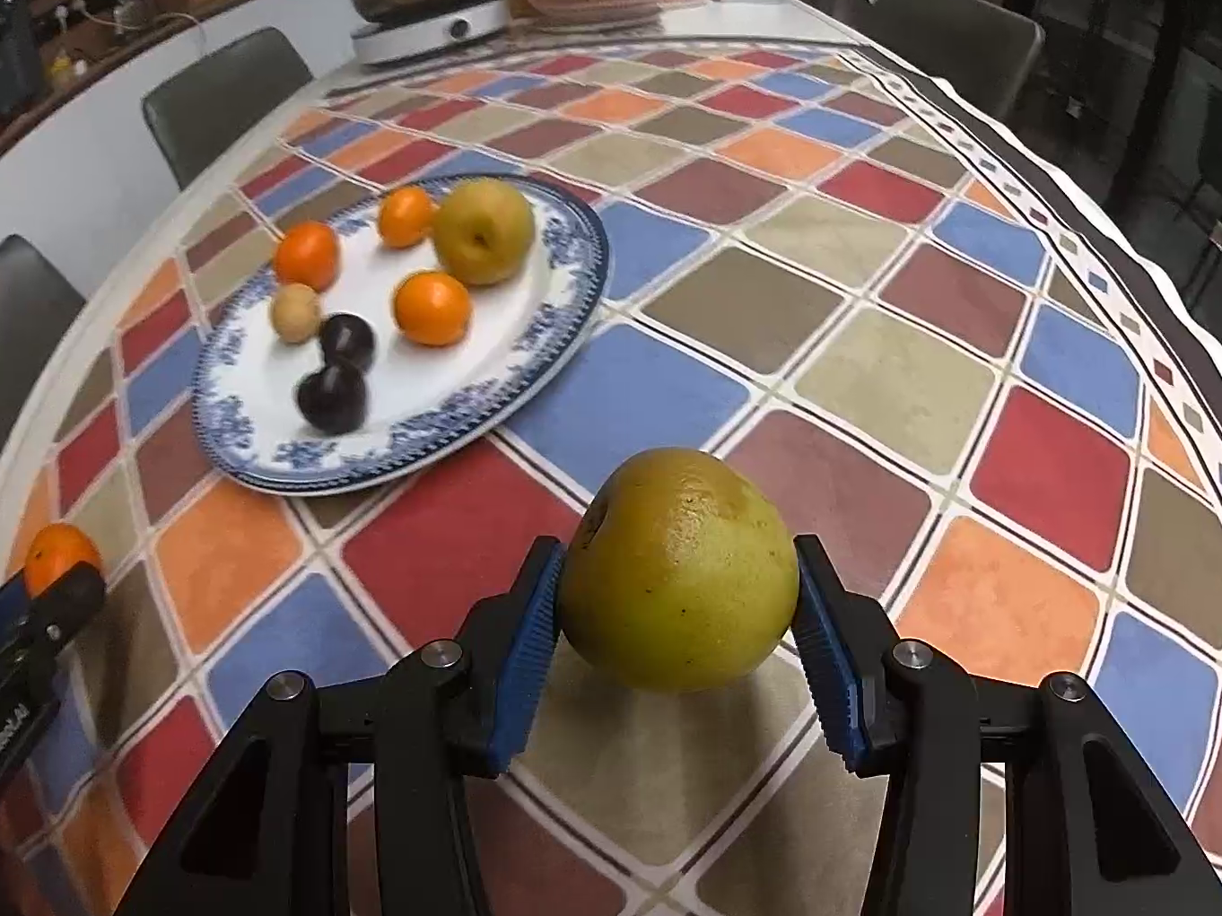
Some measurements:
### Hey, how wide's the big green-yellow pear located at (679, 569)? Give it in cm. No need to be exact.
My estimate is 4 cm.

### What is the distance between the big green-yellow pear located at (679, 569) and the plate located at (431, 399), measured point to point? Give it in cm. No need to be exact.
14 cm

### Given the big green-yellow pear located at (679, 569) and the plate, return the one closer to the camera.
That would be the big green-yellow pear.

